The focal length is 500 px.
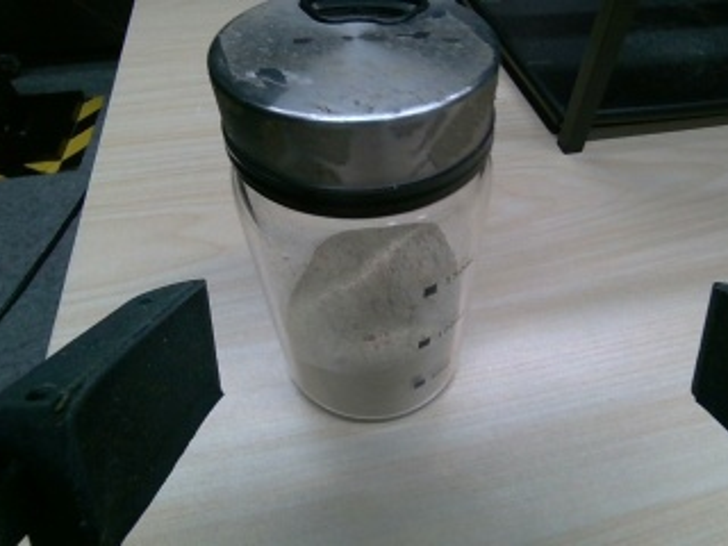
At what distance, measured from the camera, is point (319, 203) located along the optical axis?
0.09m

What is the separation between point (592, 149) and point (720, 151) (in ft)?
0.22

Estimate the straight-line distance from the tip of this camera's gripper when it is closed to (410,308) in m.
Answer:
0.009

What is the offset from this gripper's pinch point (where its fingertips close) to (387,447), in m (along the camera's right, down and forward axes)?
(-0.013, 0.047, 0.041)

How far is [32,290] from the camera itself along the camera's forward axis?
1.17 metres

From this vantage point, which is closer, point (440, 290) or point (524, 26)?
point (440, 290)

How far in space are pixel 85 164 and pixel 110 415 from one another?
1.59 m

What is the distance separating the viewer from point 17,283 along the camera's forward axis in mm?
1186

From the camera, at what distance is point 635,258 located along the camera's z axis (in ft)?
0.65

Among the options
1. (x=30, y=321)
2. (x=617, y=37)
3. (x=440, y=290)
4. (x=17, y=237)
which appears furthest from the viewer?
(x=17, y=237)

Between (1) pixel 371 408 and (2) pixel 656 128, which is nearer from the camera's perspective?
(1) pixel 371 408

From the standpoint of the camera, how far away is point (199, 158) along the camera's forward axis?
249 millimetres

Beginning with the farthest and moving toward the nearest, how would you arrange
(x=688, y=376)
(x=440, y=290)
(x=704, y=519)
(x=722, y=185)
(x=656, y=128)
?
(x=656, y=128), (x=722, y=185), (x=688, y=376), (x=704, y=519), (x=440, y=290)

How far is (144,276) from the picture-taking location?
203 mm

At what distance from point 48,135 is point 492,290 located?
1686 mm

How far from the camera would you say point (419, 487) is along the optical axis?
0.475 ft

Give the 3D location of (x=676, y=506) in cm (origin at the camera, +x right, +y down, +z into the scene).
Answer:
(9.2, 6.9, 13.6)

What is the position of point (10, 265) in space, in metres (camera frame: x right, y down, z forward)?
(-0.816, -0.019, 1.221)

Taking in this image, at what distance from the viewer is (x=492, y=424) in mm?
155

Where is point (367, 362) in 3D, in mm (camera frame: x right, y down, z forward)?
(1, 23, 129)

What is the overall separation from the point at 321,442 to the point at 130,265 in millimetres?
110

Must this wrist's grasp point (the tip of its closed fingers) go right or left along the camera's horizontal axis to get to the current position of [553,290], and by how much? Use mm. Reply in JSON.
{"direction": "right", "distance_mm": 55}

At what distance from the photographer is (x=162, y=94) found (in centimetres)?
29.0

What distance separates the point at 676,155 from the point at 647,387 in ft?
0.47

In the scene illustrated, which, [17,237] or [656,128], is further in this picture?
[17,237]

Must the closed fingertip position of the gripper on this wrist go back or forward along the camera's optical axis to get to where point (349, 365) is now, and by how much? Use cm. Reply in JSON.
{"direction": "forward", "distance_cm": 1.9}
